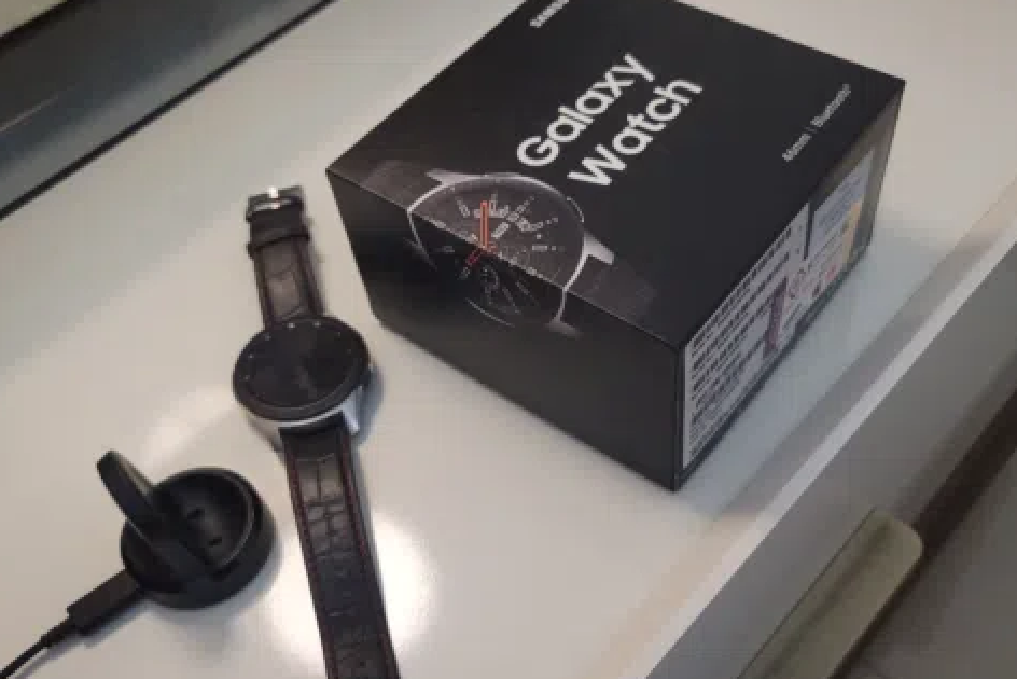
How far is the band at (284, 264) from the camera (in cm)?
37.2
